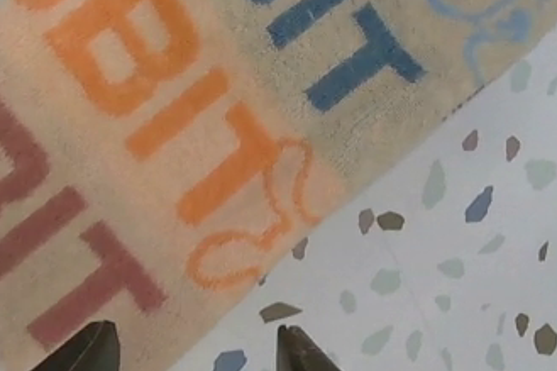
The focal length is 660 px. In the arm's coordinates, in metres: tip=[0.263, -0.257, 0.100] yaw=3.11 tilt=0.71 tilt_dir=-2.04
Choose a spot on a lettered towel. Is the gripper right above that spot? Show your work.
Lettered towel: pixel (121, 141)
Where the gripper would land: (116, 246)
Offset right in the image ≈ 0.003 m
Offset up in the image ≈ 0.036 m
Image right, in the arm's axes = (cos(yaw), sin(yaw)) = (cos(3.11), sin(3.11)) = (-1.000, 0.032)
Image up, in the arm's axes = (-sin(yaw), cos(yaw)) = (-0.032, -1.000)
Move = offset right · image right + offset up · image up = 0.003 · (-1.000, 0.032) + 0.036 · (-0.032, -1.000) = (-0.004, -0.036) m
Target = tip + move = (0.263, -0.257) + (-0.004, -0.036) = (0.259, -0.293) m
Distance to move = √((-0.004)² + (-0.036)²) = 0.036 m
Lined up (within 0.02 m)? 0.036 ≥ 0.02, so no
